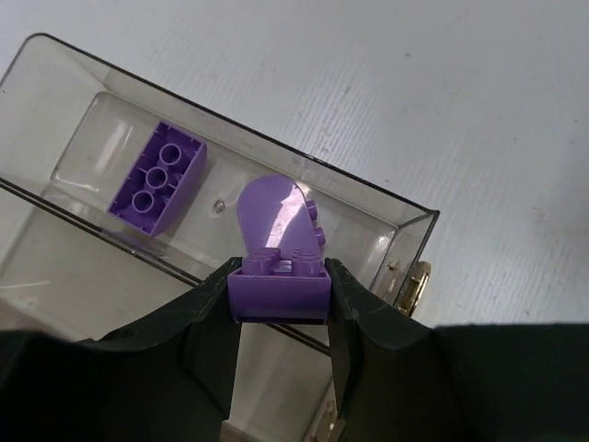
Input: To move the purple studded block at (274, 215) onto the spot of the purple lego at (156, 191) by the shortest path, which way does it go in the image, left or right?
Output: left
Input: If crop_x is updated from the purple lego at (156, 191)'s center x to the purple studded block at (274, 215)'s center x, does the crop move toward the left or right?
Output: right
